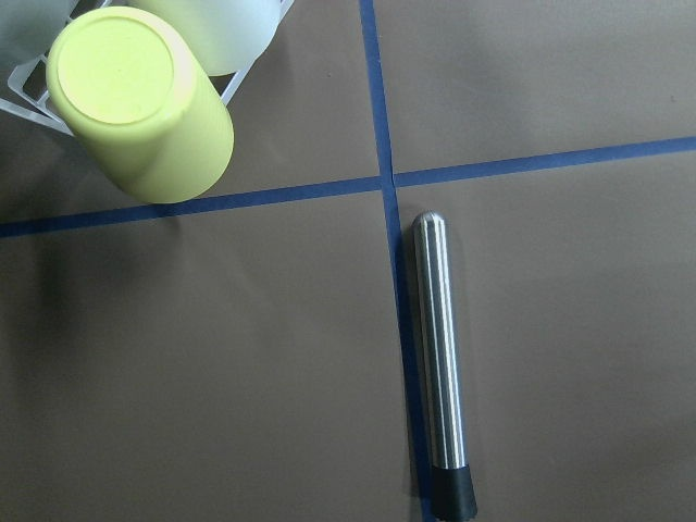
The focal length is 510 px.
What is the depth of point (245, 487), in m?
0.36
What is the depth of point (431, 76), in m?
0.35
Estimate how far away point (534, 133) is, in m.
0.35
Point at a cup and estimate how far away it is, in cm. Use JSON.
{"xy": [128, 87], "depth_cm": 19.8}
